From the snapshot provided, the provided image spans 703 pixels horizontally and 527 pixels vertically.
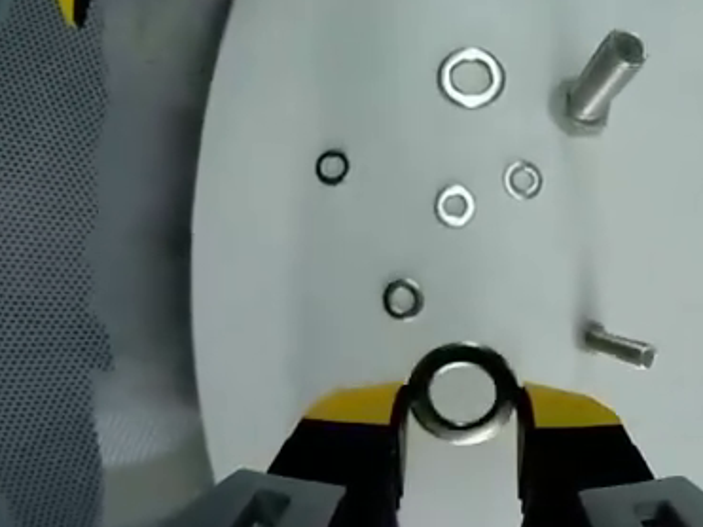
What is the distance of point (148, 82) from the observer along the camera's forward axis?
0.664 ft

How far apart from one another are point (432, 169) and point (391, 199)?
0.026m

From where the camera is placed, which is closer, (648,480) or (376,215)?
(648,480)

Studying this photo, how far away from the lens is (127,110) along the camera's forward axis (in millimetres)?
195

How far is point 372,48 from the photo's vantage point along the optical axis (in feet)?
0.667

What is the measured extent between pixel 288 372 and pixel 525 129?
0.176m

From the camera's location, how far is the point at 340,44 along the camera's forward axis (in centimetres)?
20.8

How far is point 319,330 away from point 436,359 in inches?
3.38

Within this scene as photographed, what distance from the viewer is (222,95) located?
0.223m

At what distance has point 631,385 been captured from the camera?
0.542ft

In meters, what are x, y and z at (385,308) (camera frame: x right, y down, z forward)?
(0.016, 0.022, 0.194)

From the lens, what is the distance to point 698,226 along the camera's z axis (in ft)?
0.520

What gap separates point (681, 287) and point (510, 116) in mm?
133

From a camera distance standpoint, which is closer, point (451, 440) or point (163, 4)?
point (451, 440)

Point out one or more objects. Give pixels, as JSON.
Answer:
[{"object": "grey mesh chair", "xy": [57, 224]}]

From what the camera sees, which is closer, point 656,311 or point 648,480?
point 648,480

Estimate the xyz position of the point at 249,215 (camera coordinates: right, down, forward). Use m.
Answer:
(-0.056, -0.025, 0.214)

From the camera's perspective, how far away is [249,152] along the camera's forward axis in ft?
0.709
